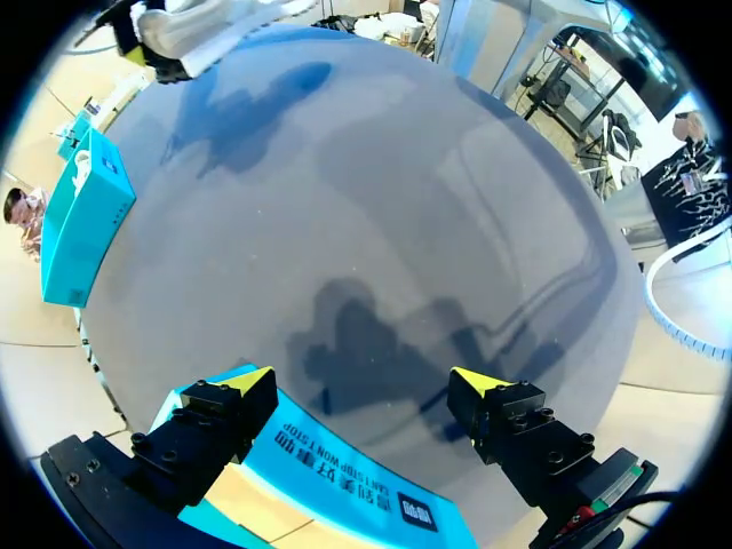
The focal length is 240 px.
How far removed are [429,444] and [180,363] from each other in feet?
1.169

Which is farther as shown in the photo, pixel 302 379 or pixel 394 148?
pixel 394 148

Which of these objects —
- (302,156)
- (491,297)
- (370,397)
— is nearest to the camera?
(370,397)

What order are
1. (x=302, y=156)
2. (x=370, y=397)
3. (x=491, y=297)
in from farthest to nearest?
(x=302, y=156), (x=491, y=297), (x=370, y=397)

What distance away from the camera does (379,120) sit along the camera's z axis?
31.8 cm

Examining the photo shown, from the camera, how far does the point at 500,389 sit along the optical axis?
77mm

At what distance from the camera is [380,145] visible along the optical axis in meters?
0.310

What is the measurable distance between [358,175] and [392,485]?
1.294 feet

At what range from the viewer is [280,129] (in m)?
0.315

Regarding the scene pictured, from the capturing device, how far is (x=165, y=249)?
0.281 meters

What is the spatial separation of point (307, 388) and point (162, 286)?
0.265m

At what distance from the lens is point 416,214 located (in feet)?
0.961

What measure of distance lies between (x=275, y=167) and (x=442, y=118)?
0.919 feet

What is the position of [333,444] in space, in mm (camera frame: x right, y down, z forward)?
(-34, 184, 224)

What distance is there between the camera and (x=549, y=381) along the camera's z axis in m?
0.260

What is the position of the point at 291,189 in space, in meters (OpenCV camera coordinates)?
(-0.097, -0.121, 0.296)

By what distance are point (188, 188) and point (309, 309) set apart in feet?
0.957

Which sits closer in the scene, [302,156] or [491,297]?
[491,297]

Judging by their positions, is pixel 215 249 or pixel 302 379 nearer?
pixel 302 379

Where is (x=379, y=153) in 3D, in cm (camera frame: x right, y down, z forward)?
(2.2, -17.8, 30.7)

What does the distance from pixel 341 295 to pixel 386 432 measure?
177 millimetres

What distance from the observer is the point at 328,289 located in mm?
277

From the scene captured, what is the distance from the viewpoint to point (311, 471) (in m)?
0.157
